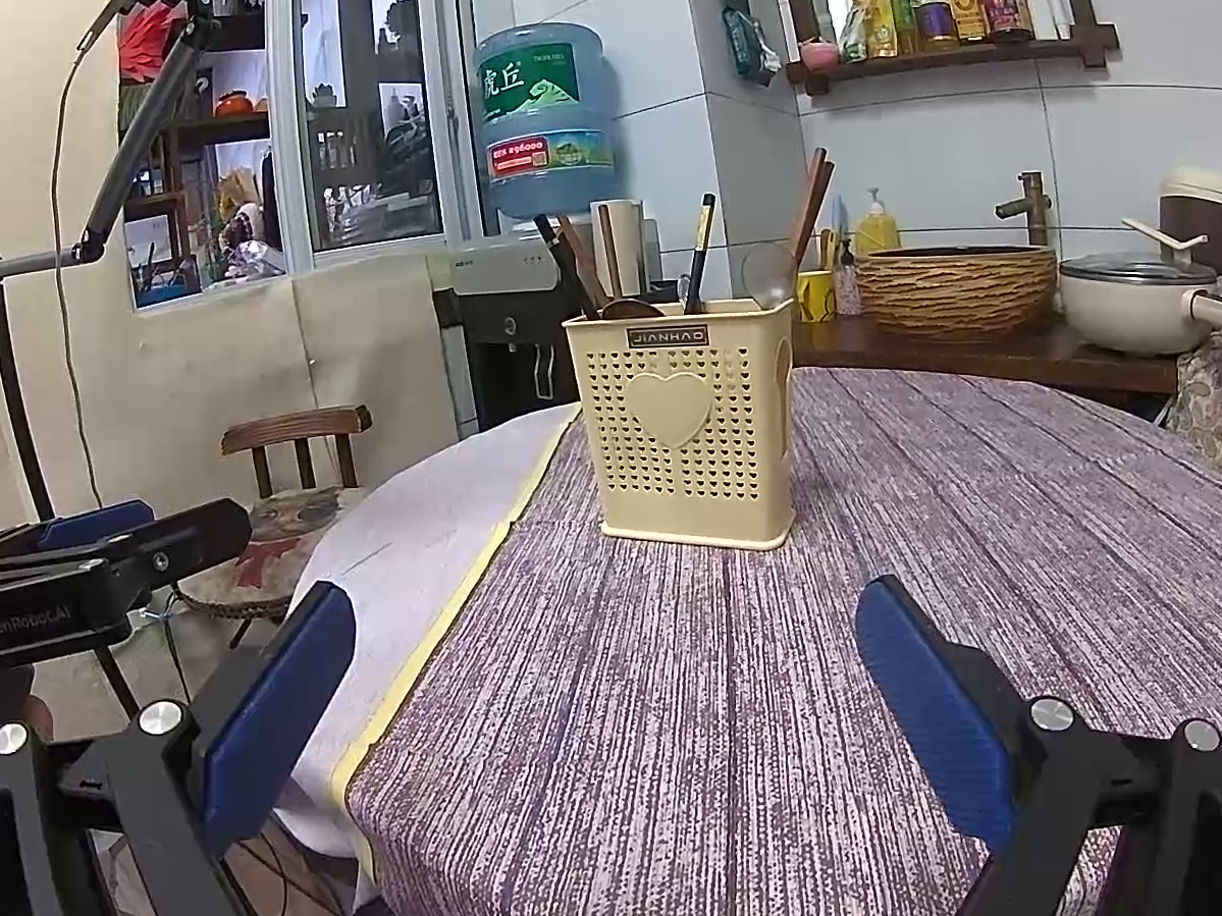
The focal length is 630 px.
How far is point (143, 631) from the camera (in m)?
0.785
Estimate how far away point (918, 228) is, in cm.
119.6
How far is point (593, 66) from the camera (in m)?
1.078
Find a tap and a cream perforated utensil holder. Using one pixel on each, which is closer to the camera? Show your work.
Tap: pixel (1034, 204), depth ≈ 93.9 cm
Cream perforated utensil holder: pixel (683, 401), depth ≈ 38.0 cm
Comparison: 38.0 < 93.9
Closer to the camera: cream perforated utensil holder
